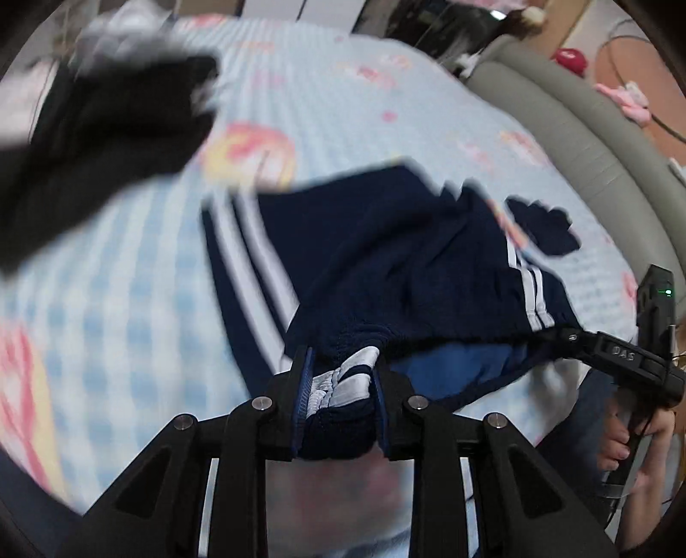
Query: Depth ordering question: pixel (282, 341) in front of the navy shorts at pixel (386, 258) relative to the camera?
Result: Yes
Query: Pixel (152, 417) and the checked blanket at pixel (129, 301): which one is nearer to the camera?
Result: Pixel (152, 417)
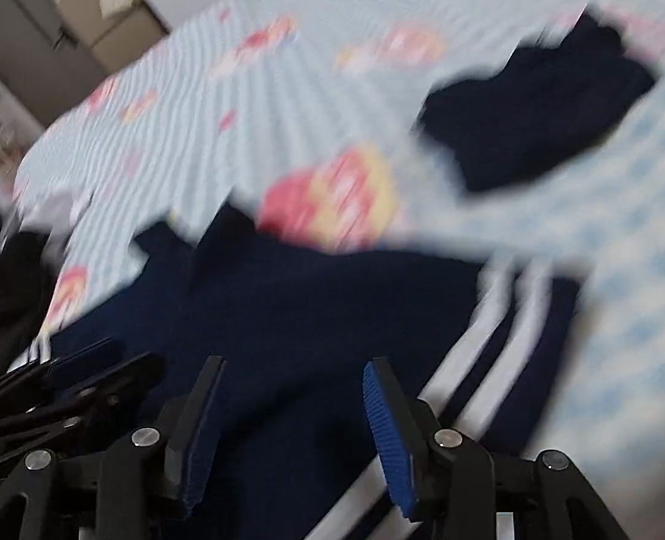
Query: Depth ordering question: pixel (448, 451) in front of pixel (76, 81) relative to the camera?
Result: Yes
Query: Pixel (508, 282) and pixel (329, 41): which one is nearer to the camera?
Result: Pixel (508, 282)
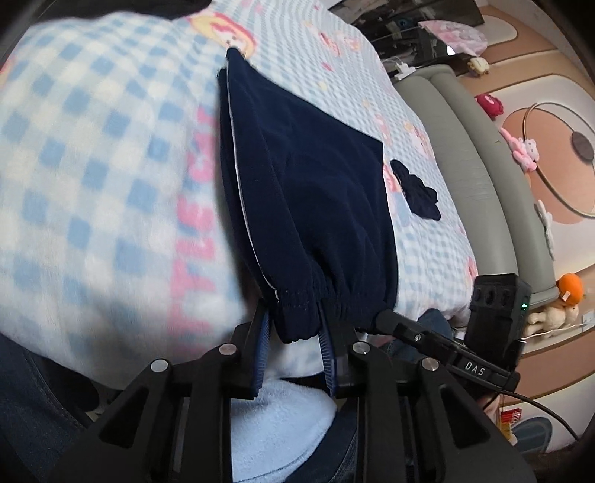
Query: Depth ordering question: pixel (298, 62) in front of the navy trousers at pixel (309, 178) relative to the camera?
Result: No
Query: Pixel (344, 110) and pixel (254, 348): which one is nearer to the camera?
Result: Pixel (254, 348)
